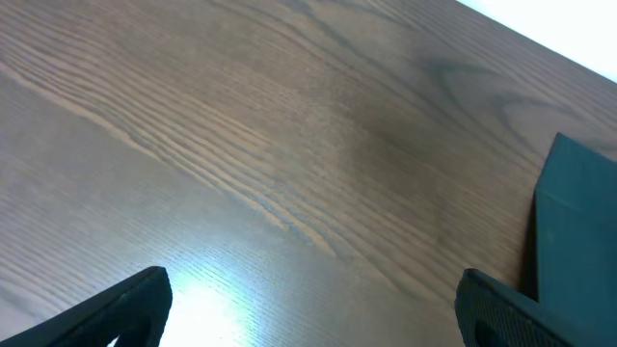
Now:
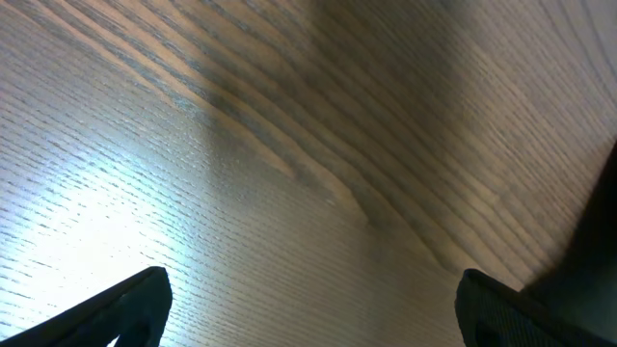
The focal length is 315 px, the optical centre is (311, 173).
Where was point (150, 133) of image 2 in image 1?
[214, 210]
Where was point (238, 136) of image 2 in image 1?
[256, 209]
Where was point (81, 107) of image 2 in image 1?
[185, 200]
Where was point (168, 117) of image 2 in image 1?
[222, 201]
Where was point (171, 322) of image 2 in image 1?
[220, 318]
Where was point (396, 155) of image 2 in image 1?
[350, 214]
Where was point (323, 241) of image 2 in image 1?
[308, 269]
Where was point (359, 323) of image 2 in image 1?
[341, 332]
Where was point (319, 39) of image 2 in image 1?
[295, 156]
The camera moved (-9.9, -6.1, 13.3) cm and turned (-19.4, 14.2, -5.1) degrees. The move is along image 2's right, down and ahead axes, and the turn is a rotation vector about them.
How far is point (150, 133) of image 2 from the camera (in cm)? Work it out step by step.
In image 1: (214, 210)
Lens distortion: small
With the camera's turn undone = (214, 210) rotated by (19.4, -14.2, 5.1) degrees = (117, 85)
Parallax in y = 85 − 133 = -48 px
Pixels from centre = 85 − 173 = -88 px
Depth = (focal length × move down − pixels from centre × move ahead) / parallax = (315 × (-6.1) − (-88) × 13.3) / (-48) = (-1921.5 − (-1170.4)) / (-48) = -751.1 / (-48) = 15.6 cm
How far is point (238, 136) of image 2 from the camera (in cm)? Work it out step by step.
In image 1: (256, 209)
Lens distortion: small
With the camera's turn undone = (256, 209) rotated by (19.4, -14.2, 5.1) degrees = (169, 90)
Parallax in x = 169 − 238 = -69 px
Pixels from centre = 169 − 311 = -142 px
Depth = (focal length × move right − pixels from centre × move ahead) / parallax = (315 × (-9.9) − (-142) × 13.3) / (-69) = (-3118.5 − (-1888.6)) / (-69) = -1229.9 / (-69) = 17.8 cm
